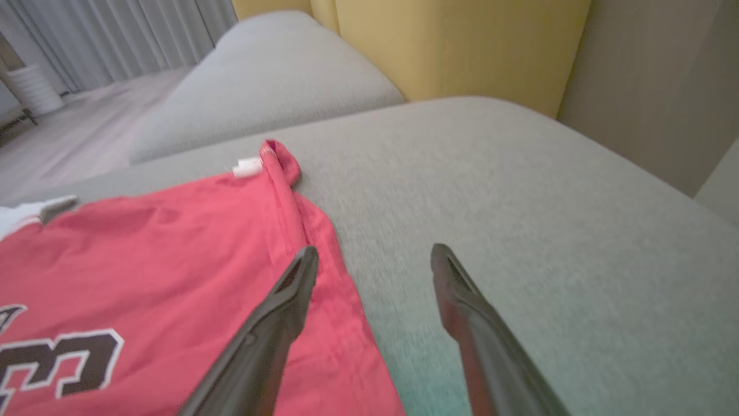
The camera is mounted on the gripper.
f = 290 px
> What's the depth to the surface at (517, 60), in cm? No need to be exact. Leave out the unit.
50
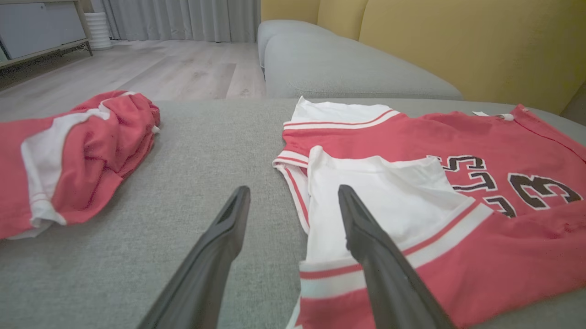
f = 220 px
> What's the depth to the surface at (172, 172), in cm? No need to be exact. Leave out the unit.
20
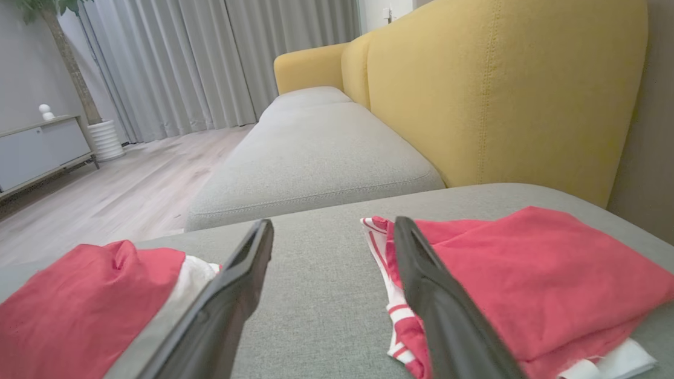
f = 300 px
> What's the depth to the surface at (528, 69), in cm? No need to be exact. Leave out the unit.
48
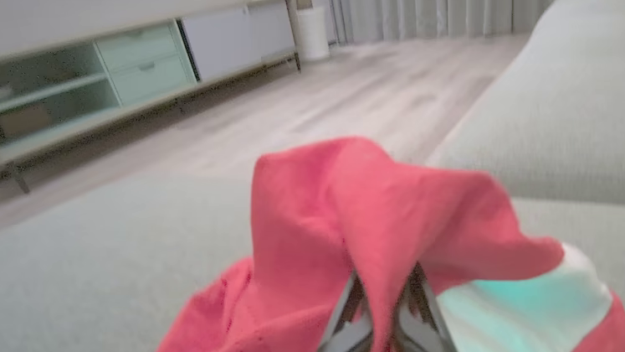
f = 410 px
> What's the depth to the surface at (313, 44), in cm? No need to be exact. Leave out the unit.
334
